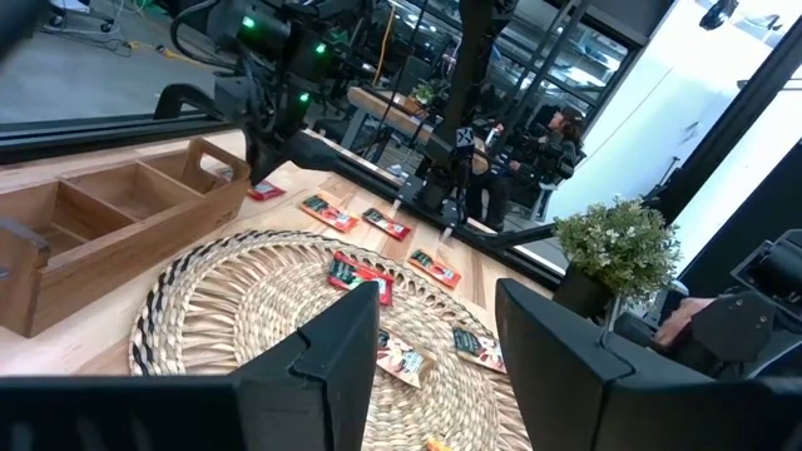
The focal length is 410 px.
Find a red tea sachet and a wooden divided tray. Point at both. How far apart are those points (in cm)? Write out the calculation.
Red tea sachet: pixel (446, 276), depth ~ 58.9 cm
Wooden divided tray: pixel (95, 223), depth ~ 31.6 cm
Difference across the image ~ 31.3 cm
Depth difference = 58.9 - 31.6 = 27.3 cm
Total distance = sqrt(difference across the image**2 + depth difference**2) = sqrt(31.3**2 + 27.3**2) = 41.5 cm
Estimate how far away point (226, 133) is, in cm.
65.8
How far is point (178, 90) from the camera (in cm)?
62.8
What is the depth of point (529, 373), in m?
0.09
